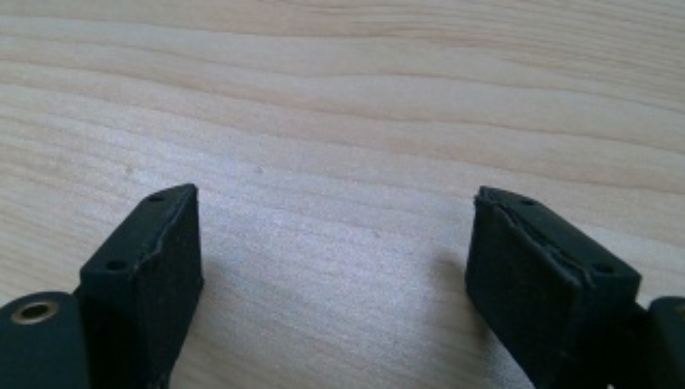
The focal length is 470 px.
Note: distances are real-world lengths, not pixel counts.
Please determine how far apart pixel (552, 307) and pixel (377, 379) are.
4.1 centimetres
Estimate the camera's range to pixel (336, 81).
13.7 centimetres
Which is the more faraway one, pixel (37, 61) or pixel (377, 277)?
pixel (37, 61)
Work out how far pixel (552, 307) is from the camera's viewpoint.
7.1 centimetres
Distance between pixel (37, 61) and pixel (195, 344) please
10.0 centimetres
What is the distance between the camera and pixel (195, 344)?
9.6 centimetres
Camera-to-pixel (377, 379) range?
9.7 centimetres
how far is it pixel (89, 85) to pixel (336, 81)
7.1 centimetres
